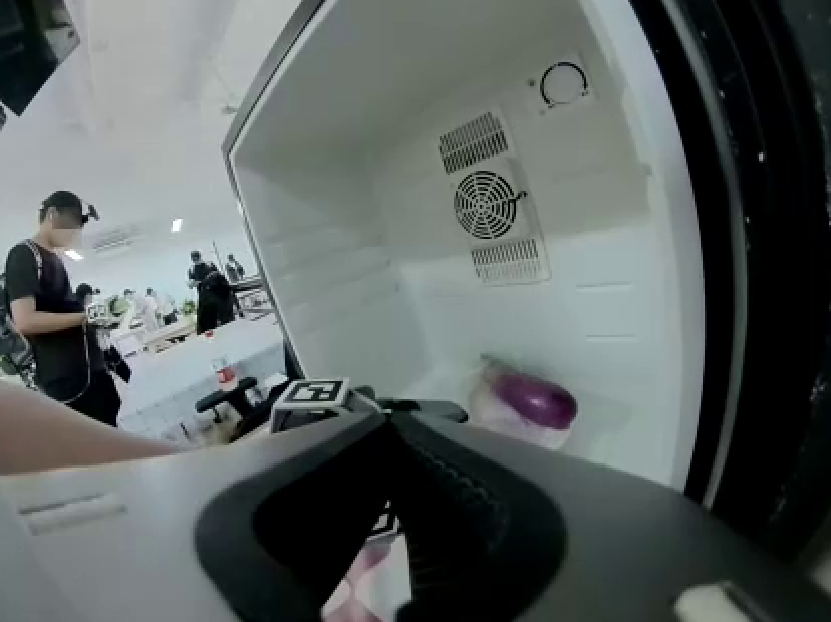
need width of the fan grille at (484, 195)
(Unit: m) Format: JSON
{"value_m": 0.080}
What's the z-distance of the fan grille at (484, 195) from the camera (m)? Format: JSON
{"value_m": 0.350}
